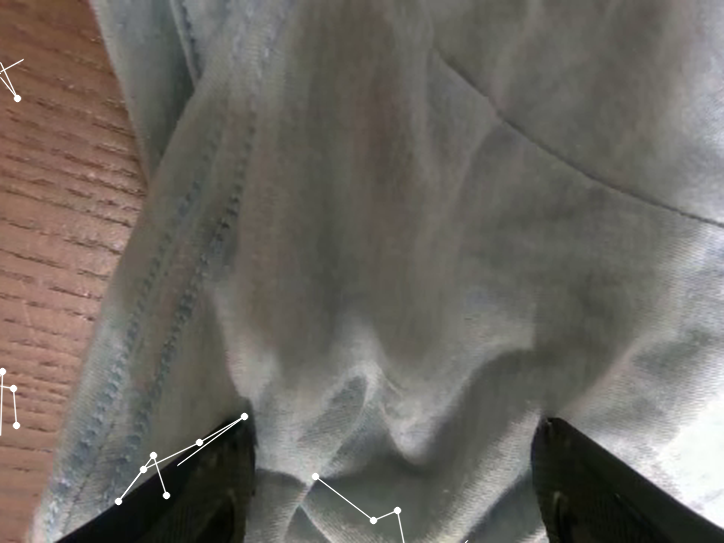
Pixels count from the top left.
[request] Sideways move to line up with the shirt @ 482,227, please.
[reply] 1.7 centimetres right.
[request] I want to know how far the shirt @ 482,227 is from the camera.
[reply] 9.0 centimetres.
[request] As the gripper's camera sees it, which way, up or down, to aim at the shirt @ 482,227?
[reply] Up.
